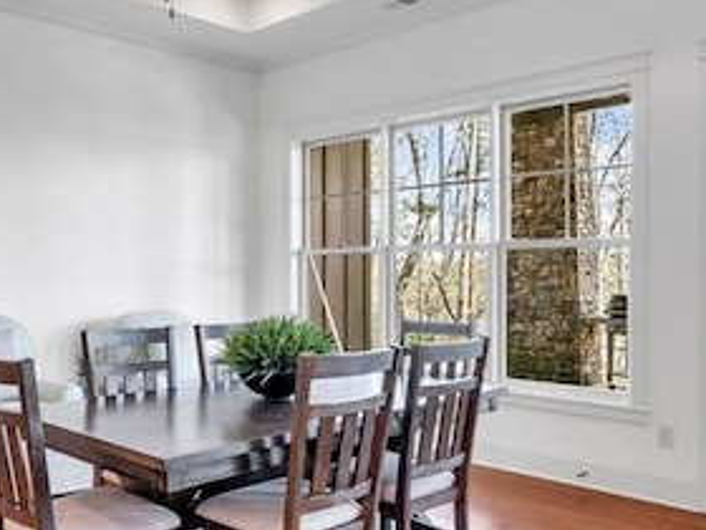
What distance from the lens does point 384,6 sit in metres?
5.18

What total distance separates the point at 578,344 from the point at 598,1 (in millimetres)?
2016

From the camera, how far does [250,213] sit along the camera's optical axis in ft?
21.6

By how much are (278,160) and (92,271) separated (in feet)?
6.00

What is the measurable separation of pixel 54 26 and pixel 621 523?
4.70 m

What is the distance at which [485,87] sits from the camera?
16.8 ft

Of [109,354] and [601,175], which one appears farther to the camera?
[601,175]

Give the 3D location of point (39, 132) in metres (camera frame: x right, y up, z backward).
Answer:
(-2.13, 0.90, -5.23)

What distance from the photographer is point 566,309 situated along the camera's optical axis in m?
4.86

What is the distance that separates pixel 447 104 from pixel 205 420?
3.32 metres

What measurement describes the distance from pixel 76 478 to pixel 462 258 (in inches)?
111

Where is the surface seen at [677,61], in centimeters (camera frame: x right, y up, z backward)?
(174, 110, -427)

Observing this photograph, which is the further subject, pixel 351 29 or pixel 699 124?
pixel 351 29

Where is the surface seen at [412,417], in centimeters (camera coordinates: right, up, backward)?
(20, -52, -269)

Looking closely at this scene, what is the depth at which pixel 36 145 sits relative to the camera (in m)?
5.22

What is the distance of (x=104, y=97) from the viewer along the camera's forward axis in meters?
5.60

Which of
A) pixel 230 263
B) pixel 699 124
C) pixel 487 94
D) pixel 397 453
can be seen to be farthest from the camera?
pixel 230 263

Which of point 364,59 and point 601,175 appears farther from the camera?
point 364,59

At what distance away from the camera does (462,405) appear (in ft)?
9.69

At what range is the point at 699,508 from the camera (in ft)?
13.5

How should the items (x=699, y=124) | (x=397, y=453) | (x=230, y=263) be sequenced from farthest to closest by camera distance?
(x=230, y=263) → (x=699, y=124) → (x=397, y=453)

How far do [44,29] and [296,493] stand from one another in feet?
13.8

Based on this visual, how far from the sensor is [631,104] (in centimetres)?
448
